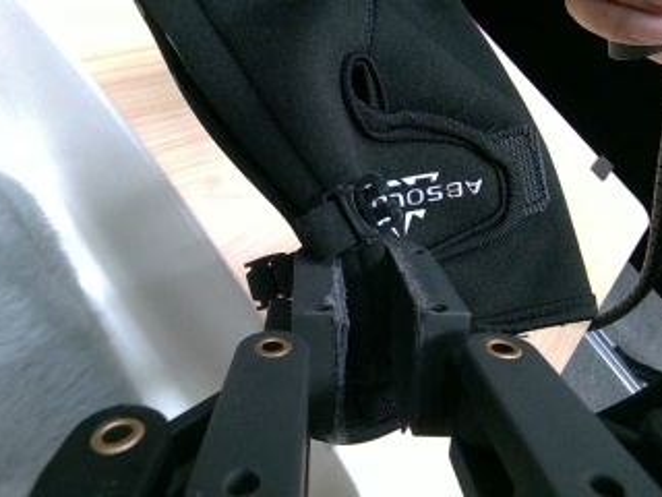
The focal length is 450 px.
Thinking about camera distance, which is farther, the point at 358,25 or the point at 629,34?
the point at 629,34

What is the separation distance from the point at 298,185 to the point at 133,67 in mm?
267

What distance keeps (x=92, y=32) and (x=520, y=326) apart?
1.066 ft

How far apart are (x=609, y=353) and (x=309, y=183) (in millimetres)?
1595

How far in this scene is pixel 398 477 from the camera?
25.1 cm

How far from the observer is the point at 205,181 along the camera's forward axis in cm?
28.6

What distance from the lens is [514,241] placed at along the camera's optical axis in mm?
126

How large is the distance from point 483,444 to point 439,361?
0.046 feet

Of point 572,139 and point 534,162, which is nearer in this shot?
point 534,162

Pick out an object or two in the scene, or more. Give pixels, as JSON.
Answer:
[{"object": "white bin", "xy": [15, 156]}]

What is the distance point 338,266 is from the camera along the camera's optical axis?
0.09 meters

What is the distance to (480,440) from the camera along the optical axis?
0.228 feet

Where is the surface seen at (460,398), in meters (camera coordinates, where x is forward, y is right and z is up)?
(0.074, 0.021, -0.025)

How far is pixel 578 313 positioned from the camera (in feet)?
0.45

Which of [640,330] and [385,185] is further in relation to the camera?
[640,330]

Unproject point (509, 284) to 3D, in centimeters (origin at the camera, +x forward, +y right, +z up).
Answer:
(12.7, 5.0, -1.0)

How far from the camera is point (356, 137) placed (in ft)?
0.34

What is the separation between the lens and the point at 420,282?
0.271 feet
